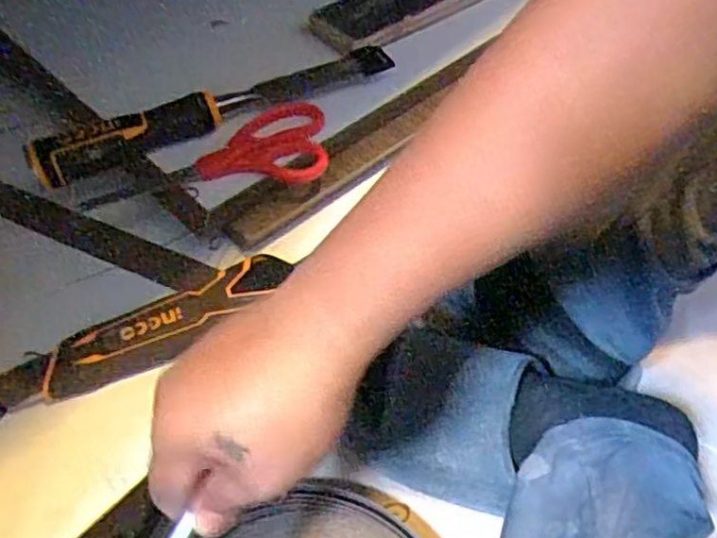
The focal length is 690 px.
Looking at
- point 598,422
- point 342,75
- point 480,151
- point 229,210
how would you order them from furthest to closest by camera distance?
point 342,75 → point 229,210 → point 598,422 → point 480,151

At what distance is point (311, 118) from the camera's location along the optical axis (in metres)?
0.51

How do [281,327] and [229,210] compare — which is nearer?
[281,327]

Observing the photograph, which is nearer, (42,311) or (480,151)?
(480,151)

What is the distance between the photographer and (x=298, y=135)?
496 millimetres

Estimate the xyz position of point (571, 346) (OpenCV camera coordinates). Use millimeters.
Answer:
(159, 58, 512)

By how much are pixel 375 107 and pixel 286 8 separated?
0.22 m

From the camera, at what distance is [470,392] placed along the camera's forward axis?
0.47 metres

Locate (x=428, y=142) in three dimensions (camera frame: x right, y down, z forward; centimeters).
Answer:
(2.9, -5.3, 28.8)

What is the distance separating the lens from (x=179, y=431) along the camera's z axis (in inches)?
11.12

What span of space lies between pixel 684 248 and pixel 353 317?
305 mm

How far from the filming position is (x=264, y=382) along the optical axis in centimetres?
27.8

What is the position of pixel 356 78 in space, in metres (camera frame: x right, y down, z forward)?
(-0.001, -0.148, 0.534)

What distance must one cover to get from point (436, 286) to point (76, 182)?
0.29 m

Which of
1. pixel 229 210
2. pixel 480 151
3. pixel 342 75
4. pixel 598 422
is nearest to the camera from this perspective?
pixel 480 151

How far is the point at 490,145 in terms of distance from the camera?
274mm

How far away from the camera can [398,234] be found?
0.28 meters

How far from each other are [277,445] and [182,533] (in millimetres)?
90

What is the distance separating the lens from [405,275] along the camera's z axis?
280mm

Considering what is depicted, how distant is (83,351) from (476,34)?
410 millimetres

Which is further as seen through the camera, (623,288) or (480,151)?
(623,288)

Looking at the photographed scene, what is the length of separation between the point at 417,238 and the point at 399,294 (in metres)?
0.02

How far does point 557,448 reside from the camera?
419 mm
